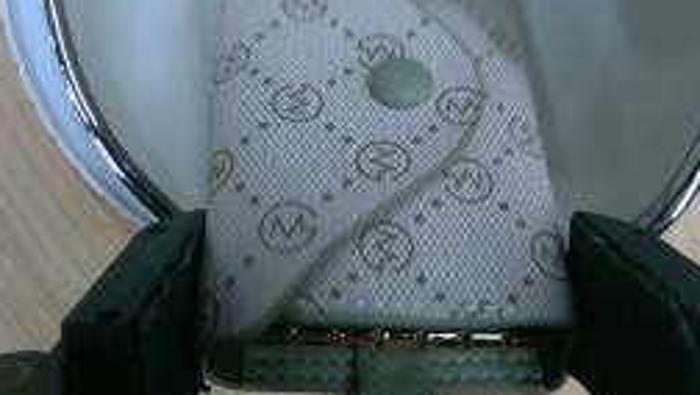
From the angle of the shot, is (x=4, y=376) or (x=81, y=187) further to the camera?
(x=81, y=187)

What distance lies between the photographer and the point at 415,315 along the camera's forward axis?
8.3cm

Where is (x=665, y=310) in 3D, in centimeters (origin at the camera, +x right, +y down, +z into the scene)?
(3.7, 1.3, 7.1)

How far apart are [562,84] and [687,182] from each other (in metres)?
0.031

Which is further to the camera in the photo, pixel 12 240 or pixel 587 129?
pixel 12 240

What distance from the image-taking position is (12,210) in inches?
6.72

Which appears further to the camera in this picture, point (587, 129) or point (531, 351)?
point (587, 129)

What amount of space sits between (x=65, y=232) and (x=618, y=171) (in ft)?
0.487

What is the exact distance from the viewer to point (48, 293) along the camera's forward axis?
0.580 feet

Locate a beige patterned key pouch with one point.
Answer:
(376,184)

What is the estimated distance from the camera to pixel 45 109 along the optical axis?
0.157m

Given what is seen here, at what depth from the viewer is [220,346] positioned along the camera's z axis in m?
0.082

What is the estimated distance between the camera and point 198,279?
0.281 ft

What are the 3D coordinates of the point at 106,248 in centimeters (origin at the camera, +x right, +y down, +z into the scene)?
(-7.3, 1.5, 18.0)

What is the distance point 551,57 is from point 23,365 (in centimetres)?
10.7

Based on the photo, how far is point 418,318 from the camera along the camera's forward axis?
83mm

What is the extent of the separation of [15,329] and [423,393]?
14.5cm

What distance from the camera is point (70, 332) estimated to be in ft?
0.207
